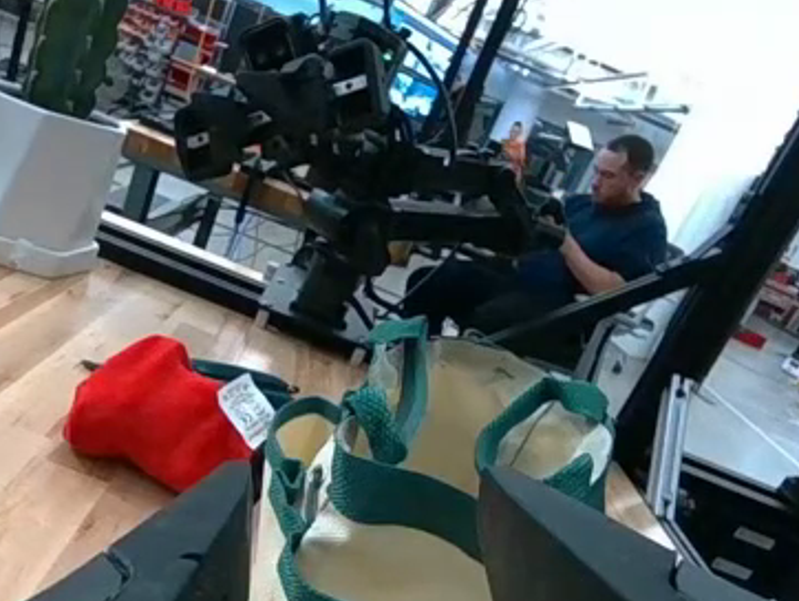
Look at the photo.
### Which side of the image centre is crowded by the red glove, left or right?
A: left
B: right
A

### Pushed sideways the long way to the frame's border, which border does the red glove hit, right or left?
A: right
B: left
A

